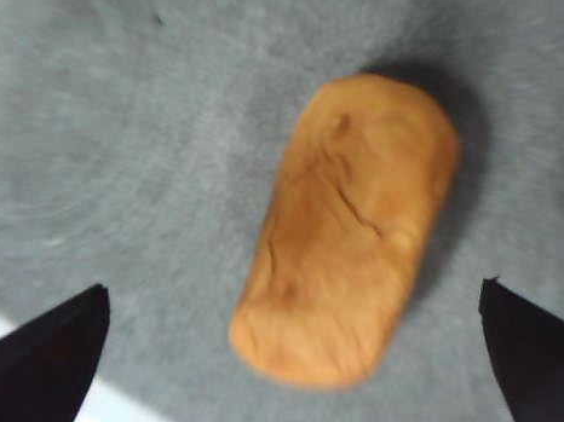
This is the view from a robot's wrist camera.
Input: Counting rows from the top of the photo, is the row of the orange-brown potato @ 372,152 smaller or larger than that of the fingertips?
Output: smaller
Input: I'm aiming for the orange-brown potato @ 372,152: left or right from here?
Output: right
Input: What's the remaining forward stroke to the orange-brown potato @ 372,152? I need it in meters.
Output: 0.028
